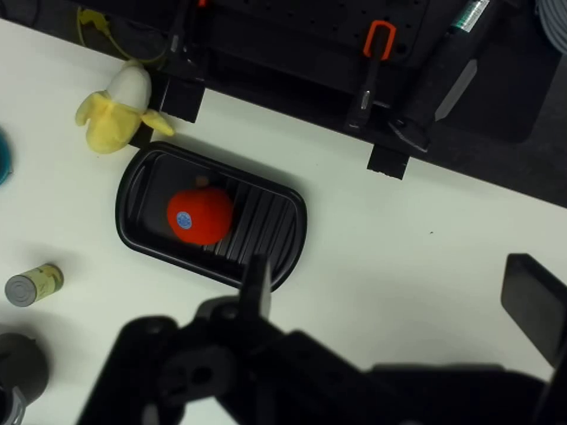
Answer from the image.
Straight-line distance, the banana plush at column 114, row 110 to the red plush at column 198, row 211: 17.0 cm.
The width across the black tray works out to 15.1 cm.
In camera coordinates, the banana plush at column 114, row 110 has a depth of 54.4 cm.
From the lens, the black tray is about 58.6 cm away.
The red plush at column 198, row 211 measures 7.8 cm across.
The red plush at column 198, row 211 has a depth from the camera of 52.2 cm.
